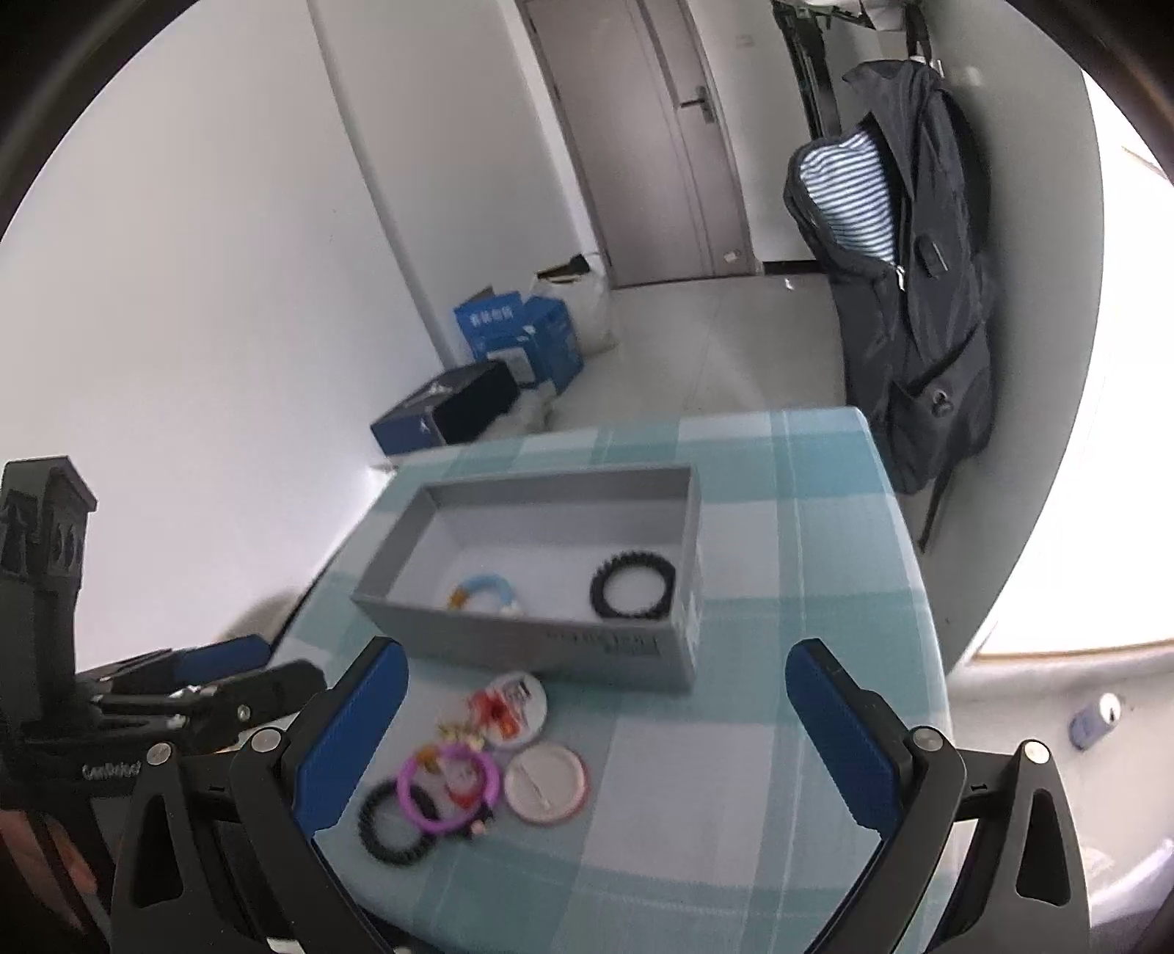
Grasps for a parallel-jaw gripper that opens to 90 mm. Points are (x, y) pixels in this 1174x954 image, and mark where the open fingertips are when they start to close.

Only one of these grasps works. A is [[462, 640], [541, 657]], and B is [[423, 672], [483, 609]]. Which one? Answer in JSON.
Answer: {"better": "B", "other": "too_narrow"}

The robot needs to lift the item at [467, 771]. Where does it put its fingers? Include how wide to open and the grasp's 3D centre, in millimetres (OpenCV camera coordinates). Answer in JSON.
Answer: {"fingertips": [[469, 685], [528, 612]], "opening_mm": 48, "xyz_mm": [-49, 68, 211]}

